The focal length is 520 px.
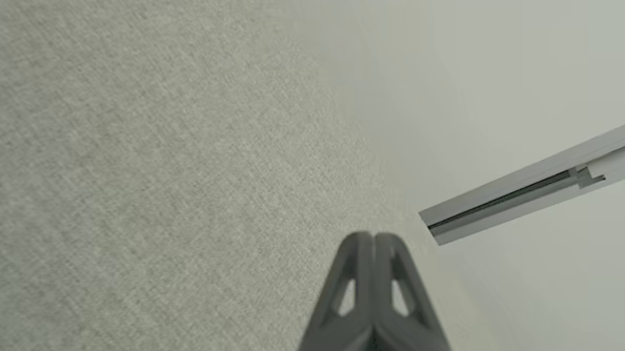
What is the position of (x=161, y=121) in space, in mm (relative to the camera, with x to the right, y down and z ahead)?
(-61, -22, 222)

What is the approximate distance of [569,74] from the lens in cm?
61.0

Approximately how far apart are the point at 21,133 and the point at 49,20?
0.05 metres

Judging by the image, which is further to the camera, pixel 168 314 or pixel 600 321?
pixel 600 321

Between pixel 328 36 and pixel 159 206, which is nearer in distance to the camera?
pixel 159 206

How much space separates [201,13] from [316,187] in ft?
0.36

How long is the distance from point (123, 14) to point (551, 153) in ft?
1.91

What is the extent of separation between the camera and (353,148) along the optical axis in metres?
0.37

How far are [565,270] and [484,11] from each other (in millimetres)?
399

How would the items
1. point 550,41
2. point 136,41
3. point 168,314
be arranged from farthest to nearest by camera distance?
point 550,41, point 136,41, point 168,314

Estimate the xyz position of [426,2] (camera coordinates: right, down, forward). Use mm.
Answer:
(140, -213, 635)

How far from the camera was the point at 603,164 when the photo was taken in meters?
0.65

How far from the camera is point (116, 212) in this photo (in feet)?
0.61

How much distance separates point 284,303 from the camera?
229 millimetres

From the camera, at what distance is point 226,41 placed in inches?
11.52

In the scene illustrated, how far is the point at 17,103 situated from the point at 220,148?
0.281 feet

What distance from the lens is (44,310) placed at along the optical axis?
15.3 centimetres

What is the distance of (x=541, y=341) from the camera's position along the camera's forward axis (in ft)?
2.58

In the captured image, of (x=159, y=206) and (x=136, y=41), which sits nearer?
(x=159, y=206)

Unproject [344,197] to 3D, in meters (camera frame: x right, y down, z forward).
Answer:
(0.020, 0.013, 0.320)

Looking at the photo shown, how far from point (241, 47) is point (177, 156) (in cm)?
10.6

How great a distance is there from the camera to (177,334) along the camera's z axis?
0.18 metres

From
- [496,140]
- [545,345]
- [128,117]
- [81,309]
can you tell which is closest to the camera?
[81,309]
